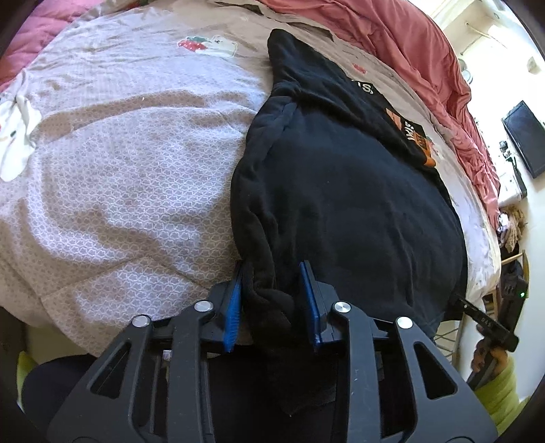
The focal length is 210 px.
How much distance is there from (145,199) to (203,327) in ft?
0.258

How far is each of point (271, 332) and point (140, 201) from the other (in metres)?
0.100

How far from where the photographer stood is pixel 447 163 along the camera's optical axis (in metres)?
0.444

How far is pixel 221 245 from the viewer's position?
0.382ft

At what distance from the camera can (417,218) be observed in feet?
0.688

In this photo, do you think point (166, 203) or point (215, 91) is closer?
point (166, 203)

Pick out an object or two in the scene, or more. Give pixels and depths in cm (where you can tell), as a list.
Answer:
- dark screen [525, 136]
- black garment [340, 204]: 16.0 cm
- salmon quilt [425, 51]
- mauve patterned bed cover [119, 170]: 10.3 cm

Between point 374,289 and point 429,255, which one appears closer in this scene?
point 374,289

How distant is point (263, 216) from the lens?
0.117 metres

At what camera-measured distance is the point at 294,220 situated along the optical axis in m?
0.129

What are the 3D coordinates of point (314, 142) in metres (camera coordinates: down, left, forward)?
(-0.065, -0.037, 0.172)

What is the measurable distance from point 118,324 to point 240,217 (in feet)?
0.301

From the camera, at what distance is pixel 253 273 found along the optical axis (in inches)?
4.10

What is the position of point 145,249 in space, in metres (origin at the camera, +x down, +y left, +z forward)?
(0.017, 0.068, 0.097)

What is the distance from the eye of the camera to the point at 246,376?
3.66 inches

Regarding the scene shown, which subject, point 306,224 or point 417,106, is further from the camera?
point 417,106

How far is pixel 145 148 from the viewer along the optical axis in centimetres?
11.6

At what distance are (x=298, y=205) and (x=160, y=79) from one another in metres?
0.177
